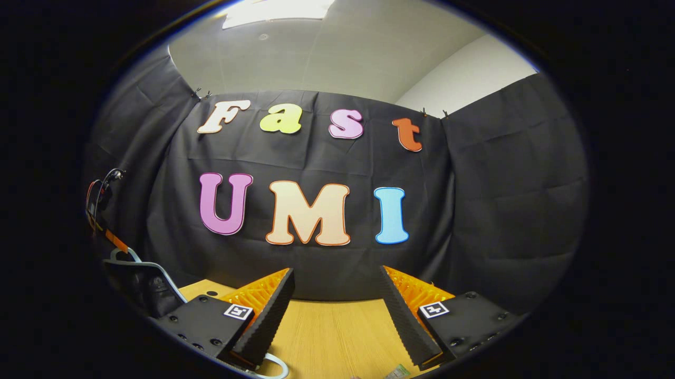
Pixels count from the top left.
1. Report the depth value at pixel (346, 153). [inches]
The depth is 33.0 in.
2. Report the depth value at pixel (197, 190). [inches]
The depth is 24.3 in.
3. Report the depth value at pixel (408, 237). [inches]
The depth is 31.0 in.
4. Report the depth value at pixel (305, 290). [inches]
The depth is 25.2 in.
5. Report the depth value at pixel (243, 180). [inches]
The depth is 26.4 in.
